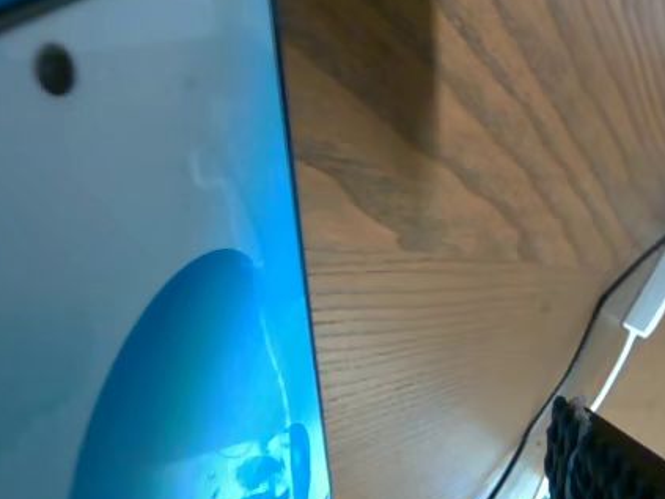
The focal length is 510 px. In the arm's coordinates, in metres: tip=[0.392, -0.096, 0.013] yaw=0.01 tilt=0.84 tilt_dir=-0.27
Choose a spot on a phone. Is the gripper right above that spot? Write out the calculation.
Phone: pixel (91, 397)
Going straight down, the gripper lands at: (307, 382)
Error right in the image ≈ -0.035 m
Error up in the image ≈ 0.031 m, after correcting for the viewing angle (in raw pixels, the point is below the landing spot)
Image right, in the arm's axes = (cos(yaw), sin(yaw)) = (cos(0.01), sin(0.01)) = (1.000, 0.010)
Image up, in the arm's axes = (-sin(yaw), cos(yaw)) = (-0.010, 1.000)
Move = error right × image right + error up × image up = -0.035 × (1.000, 0.010) + 0.031 × (-0.010, 1.000) = (-0.035, 0.031) m
New position = tip + move = (0.392, -0.096) + (-0.035, 0.031) = (0.357, -0.065) m
Distance to move = √((-0.035)² + 0.031²) = 0.047 m
Lined up (within 0.02 m)? 0.047 ≥ 0.02, so no
